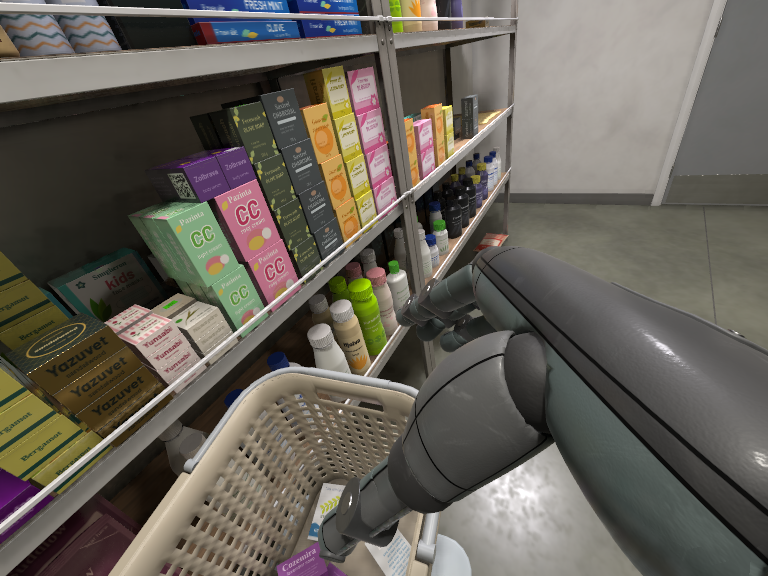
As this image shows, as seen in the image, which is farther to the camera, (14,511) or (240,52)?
(240,52)

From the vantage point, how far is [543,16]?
2.104 metres

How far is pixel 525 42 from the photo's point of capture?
222.2 centimetres

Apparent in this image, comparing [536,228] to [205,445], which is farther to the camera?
[536,228]

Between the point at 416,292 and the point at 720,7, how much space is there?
2.411 meters

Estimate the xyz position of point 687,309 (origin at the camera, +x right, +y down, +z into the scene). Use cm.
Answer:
(146.0, 10.3, 152.0)

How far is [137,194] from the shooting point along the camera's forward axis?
0.738 metres

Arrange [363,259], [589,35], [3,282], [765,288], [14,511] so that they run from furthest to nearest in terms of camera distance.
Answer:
[589,35], [765,288], [363,259], [3,282], [14,511]

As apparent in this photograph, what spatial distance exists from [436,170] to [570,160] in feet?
6.558

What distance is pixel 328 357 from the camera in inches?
30.99

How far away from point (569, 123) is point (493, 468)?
2.940m

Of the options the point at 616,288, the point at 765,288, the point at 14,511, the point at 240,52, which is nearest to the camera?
the point at 616,288

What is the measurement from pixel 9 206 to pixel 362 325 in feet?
2.479

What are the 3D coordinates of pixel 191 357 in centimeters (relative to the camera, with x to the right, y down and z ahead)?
(-28.8, 10.4, 47.2)

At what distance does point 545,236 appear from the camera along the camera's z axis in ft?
7.556

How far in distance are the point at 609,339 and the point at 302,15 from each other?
67.7 cm

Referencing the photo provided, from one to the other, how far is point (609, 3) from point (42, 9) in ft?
9.141

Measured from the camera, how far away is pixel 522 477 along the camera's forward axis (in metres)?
1.064

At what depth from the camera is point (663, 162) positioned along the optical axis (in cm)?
222.7

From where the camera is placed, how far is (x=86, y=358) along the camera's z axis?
1.203ft

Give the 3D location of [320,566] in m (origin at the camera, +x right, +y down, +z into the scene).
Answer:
(-0.113, 0.495, 0.562)

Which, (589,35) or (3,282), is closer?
(3,282)

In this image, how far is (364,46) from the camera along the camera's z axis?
0.684 metres
